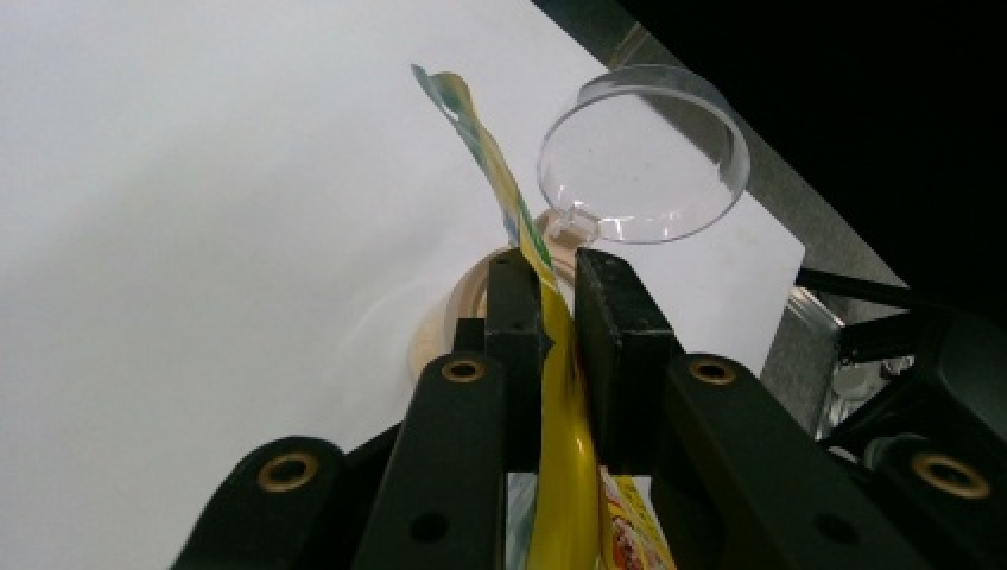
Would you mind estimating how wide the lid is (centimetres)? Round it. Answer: 8 centimeters
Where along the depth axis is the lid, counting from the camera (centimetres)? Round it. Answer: 20 centimeters
